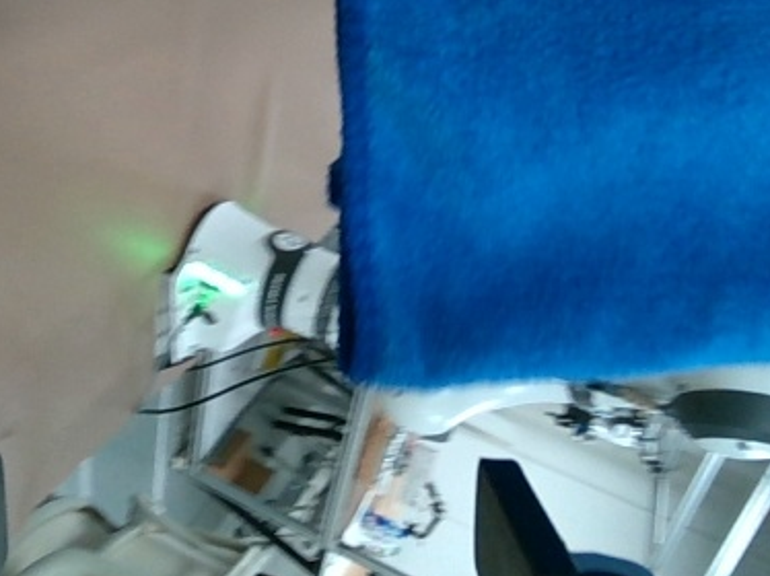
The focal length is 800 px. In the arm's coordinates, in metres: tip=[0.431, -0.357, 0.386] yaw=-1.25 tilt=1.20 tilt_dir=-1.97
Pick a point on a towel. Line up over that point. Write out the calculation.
Towel: pixel (633, 33)
Spot straight below the gripper: left of the picture
Error right in the picture ≈ 0.077 m
Error up in the picture ≈ 0.080 m
Picture right, in the arm's axes = (cos(yaw), sin(yaw)) = (cos(-1.25), sin(-1.25)) = (0.315, -0.949)
Picture up, in the arm's axes = (-sin(yaw), cos(yaw)) = (0.949, 0.315)
Move = error right × picture right + error up × picture up = 0.077 × (0.315, -0.949) + 0.080 × (0.949, 0.315) = (0.100, -0.048) m
Goal = tip + move = (0.431, -0.357) + (0.100, -0.048) = (0.531, -0.405) m
Distance to move = √(0.100² + (-0.048)²) = 0.111 m
Lined up before the move (within 0.02 m)? 0.111 ≥ 0.02, so no
